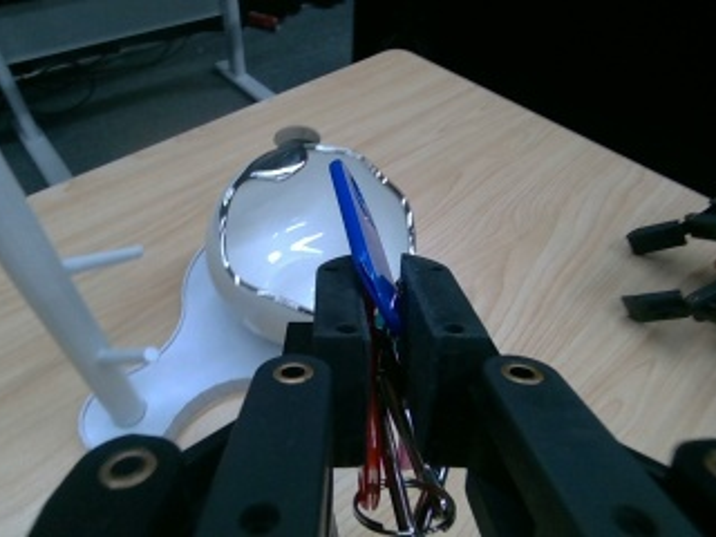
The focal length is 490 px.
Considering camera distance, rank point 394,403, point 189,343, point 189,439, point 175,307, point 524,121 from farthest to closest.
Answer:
point 524,121
point 175,307
point 189,343
point 189,439
point 394,403

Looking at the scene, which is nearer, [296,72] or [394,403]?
[394,403]

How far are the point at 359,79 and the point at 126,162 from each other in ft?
0.983

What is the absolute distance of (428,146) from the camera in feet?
1.728

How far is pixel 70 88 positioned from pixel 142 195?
1.631 meters

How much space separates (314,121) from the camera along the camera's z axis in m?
0.541

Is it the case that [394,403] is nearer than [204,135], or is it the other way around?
[394,403]

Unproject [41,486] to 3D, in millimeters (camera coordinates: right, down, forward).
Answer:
(-185, 127, 271)

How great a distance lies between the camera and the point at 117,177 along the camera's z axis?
45.4cm

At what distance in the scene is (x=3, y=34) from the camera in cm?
129.8

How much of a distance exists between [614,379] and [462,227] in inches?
6.79

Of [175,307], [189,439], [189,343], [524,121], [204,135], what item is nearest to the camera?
[189,439]

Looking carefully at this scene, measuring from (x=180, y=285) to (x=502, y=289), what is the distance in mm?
258

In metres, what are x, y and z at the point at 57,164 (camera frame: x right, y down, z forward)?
(-0.879, -0.304, 1.364)

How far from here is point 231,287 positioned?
0.899ft

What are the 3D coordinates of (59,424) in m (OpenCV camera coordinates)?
(-0.189, 0.099, 0.296)

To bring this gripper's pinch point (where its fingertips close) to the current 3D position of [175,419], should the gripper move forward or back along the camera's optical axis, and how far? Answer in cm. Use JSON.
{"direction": "forward", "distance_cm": 18.0}

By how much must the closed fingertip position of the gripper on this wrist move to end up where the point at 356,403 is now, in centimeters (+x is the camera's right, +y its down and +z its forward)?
(-0.4, 1.5, -3.3)

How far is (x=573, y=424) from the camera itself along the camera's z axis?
0.061 metres

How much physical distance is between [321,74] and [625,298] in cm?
178.7

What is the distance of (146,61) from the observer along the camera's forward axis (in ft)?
6.143

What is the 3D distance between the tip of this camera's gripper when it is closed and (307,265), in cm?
23.9

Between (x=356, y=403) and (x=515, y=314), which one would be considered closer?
(x=356, y=403)

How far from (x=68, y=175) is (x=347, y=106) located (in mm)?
1131

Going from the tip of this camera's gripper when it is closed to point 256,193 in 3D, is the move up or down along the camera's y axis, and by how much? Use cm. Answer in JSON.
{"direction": "up", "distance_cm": 5.8}

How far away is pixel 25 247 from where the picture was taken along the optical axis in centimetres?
18.0

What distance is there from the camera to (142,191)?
445mm
